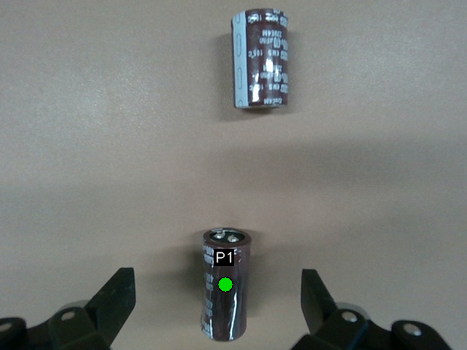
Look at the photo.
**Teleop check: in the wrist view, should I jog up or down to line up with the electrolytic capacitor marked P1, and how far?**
up: 0.1 centimetres

